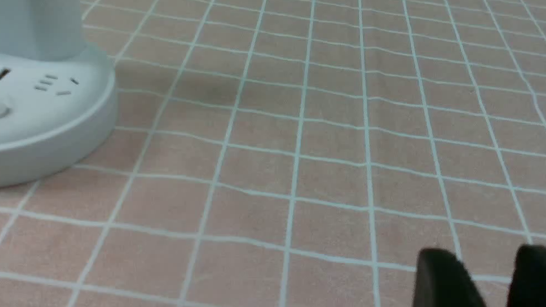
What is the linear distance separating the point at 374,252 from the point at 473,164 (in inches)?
4.42

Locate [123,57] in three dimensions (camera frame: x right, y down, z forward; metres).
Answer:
(-0.112, -0.073, 0.383)

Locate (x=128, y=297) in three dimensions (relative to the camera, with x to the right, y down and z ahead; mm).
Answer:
(-66, 67, 235)

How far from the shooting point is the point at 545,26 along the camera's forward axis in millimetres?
512

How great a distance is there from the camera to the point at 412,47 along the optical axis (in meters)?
0.45

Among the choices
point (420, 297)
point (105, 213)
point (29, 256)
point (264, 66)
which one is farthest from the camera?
point (264, 66)

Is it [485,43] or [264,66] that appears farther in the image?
[485,43]

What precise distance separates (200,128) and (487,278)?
0.19 m

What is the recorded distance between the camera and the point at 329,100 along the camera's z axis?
1.218ft

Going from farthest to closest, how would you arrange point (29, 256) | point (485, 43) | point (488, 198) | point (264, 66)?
point (485, 43)
point (264, 66)
point (488, 198)
point (29, 256)

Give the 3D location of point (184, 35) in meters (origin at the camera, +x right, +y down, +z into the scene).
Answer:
(-0.074, -0.098, 0.418)

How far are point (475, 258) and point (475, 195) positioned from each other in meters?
0.05

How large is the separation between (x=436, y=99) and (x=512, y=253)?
0.480ft

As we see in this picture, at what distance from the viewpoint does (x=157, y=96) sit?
1.153 feet

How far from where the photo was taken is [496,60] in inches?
17.52

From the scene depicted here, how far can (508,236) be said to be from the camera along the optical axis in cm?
28.8

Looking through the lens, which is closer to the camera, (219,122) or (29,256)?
(29,256)

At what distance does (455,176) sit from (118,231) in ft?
0.68

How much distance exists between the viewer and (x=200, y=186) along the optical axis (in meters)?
0.29

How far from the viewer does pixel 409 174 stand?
319 mm

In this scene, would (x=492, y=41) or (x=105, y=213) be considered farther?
(x=492, y=41)

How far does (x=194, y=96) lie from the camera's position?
0.36m

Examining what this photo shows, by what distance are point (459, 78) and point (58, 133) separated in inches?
12.19
